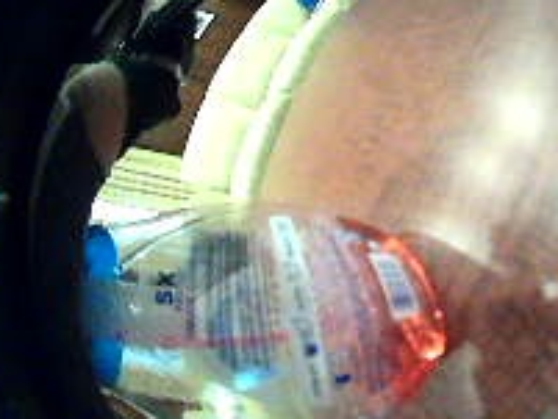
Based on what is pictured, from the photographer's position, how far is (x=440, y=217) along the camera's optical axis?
8.6 cm

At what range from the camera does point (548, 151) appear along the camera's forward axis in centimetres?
3.6

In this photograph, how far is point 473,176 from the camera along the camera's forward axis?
0.07 meters

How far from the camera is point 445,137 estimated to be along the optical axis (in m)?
0.09

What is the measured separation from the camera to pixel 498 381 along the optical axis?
1.47 inches

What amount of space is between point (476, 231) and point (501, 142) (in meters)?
0.05

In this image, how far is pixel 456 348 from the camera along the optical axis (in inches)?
2.46

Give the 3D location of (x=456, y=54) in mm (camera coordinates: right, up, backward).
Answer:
(99, 107, -82)

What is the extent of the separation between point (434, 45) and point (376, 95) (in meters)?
0.06

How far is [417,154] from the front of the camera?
0.10 meters

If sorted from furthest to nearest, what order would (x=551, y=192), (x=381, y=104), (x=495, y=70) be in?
(x=381, y=104) → (x=495, y=70) → (x=551, y=192)

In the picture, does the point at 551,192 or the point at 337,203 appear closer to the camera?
the point at 551,192

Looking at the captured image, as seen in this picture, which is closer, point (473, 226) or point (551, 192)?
point (551, 192)

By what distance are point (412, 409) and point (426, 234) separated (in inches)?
4.49

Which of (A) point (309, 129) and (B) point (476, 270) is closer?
(B) point (476, 270)

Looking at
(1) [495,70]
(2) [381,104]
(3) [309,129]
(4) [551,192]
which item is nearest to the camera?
(4) [551,192]

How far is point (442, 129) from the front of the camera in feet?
0.29

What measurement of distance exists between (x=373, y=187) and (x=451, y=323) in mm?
100

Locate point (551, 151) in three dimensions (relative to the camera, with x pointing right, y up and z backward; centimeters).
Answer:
(10.6, 3.0, -3.5)

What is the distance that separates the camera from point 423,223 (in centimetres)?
9.5

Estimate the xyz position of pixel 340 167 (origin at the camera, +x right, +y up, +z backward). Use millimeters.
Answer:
(50, 36, -173)

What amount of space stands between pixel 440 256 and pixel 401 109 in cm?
10.3

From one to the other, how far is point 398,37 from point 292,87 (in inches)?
9.44
